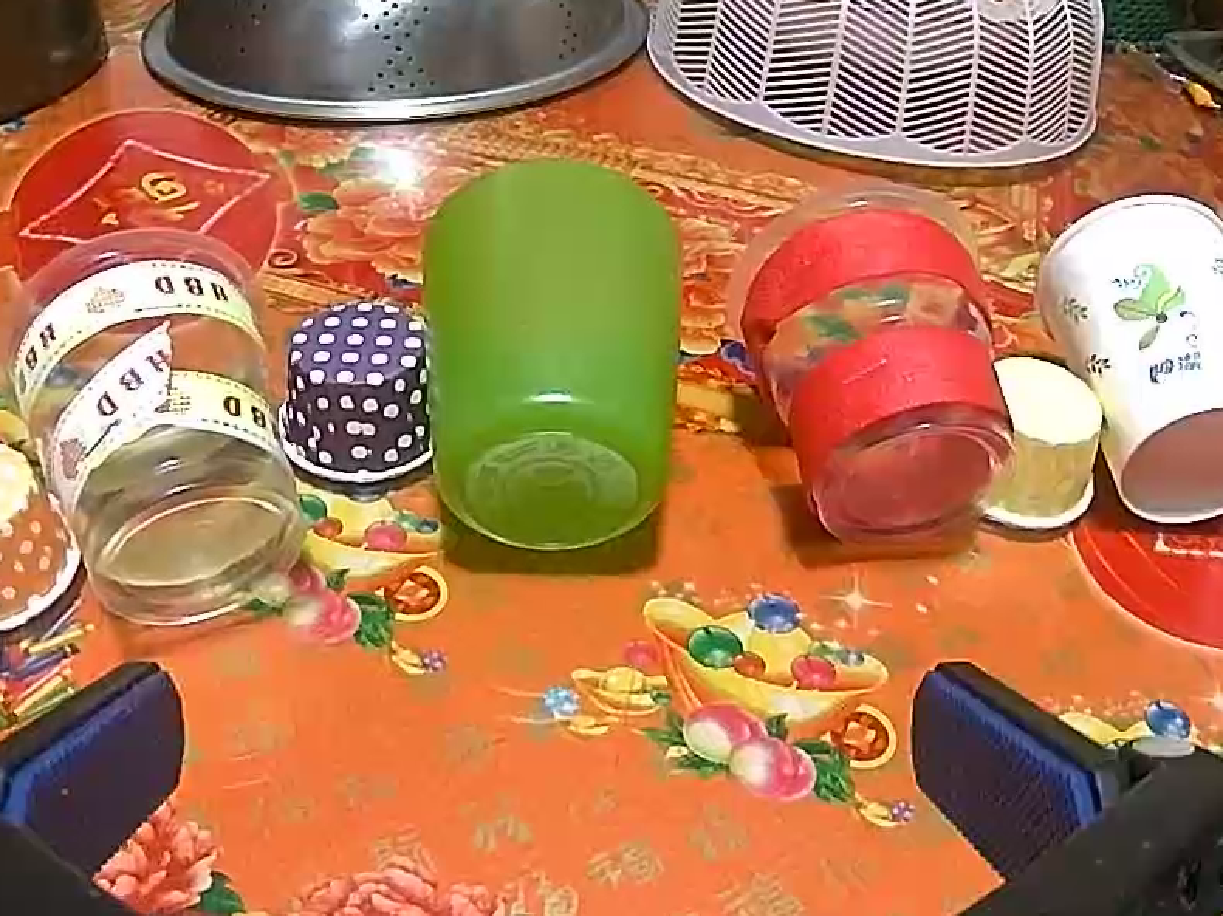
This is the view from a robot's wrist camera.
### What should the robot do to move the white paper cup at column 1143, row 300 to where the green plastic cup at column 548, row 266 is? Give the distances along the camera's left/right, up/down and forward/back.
17.0cm to the left, 0.4cm up and 1.6cm back.

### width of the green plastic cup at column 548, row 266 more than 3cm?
Yep.

